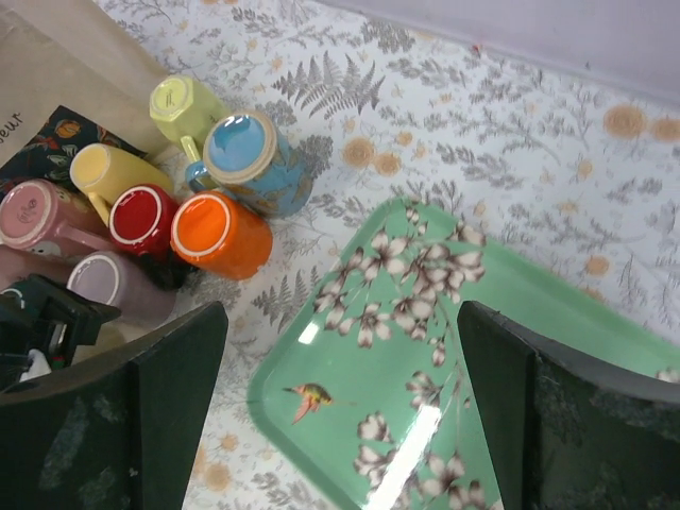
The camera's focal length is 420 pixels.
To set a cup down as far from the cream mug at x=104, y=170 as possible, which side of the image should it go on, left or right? right
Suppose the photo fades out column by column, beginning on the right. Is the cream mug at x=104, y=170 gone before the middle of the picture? no
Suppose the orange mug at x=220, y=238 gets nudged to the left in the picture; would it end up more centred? no
